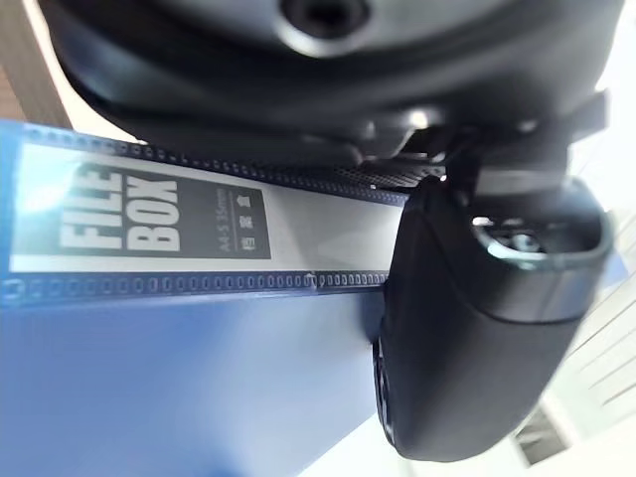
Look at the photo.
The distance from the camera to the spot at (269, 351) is 7.8 centimeters.
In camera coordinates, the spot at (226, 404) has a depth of 8.8 centimeters.
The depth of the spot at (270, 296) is 6.6 centimeters.
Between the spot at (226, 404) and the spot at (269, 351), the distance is 2.6 centimeters.
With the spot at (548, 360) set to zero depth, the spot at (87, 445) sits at 2.6 centimeters.
